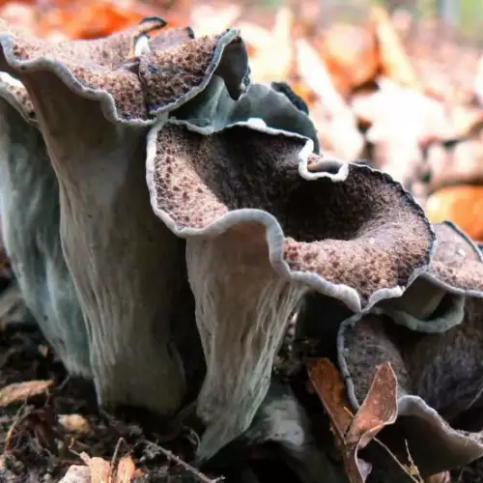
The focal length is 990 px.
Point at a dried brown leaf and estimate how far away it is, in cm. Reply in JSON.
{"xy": [376, 408], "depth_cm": 19.4}
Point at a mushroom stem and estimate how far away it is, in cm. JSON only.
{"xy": [115, 249], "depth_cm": 19.2}
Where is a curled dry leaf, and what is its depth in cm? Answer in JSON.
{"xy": [393, 51], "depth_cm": 48.1}
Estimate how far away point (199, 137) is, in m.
0.19
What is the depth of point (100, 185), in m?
0.18
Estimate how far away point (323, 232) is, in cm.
19.6
